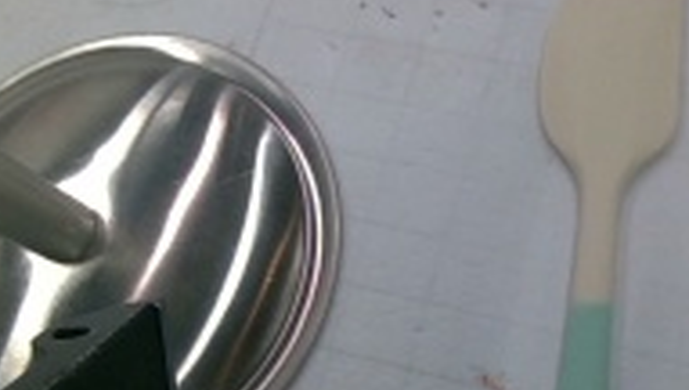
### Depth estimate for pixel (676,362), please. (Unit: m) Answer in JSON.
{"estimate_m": 0.195}

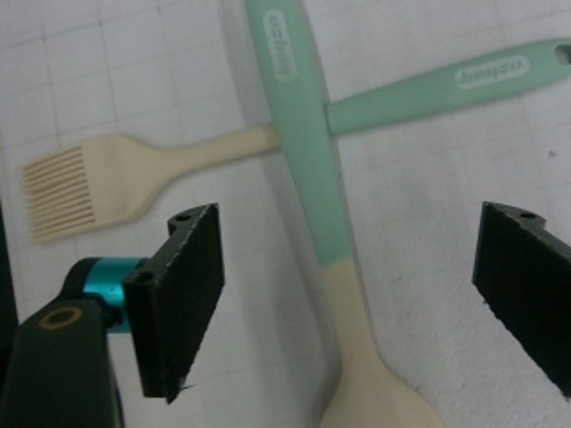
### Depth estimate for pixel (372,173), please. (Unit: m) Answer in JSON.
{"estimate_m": 0.133}

